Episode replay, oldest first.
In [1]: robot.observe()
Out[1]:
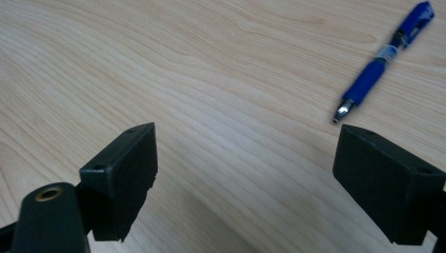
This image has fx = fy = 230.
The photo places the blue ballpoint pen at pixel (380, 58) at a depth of 0.149 m.
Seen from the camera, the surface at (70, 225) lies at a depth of 0.050 m.
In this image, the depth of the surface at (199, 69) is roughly 0.167 m.
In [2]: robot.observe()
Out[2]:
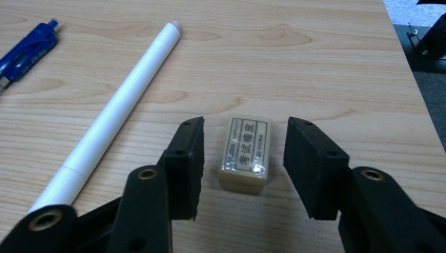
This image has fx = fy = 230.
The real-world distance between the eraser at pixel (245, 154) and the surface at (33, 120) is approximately 0.127 m.
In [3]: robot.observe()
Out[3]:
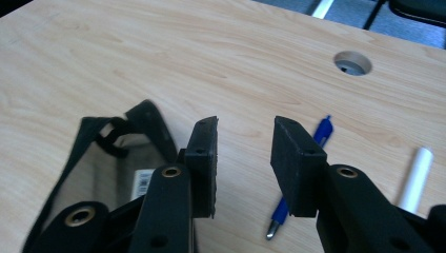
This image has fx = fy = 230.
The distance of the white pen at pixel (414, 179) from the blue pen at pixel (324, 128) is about 0.089 m.
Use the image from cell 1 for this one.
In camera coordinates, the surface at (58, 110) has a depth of 0.156 m.
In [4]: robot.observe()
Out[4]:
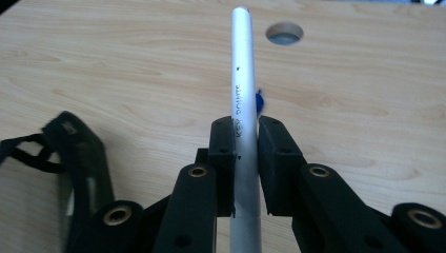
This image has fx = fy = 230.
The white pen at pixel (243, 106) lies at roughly 0.115 m from the camera.
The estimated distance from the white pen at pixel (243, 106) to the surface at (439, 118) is 0.219 m.
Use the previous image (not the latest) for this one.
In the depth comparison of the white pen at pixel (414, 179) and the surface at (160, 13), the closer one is the white pen at pixel (414, 179).
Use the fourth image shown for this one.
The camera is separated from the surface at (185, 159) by 0.229 m.
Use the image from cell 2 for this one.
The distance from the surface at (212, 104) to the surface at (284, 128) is 0.044 m.
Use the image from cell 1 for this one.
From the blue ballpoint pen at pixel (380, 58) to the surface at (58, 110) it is 0.219 m.
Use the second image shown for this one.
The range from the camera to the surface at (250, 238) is 0.098 m.
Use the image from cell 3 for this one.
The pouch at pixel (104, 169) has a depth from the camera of 0.230 m.
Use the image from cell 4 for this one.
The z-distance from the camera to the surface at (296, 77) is 0.265 m.
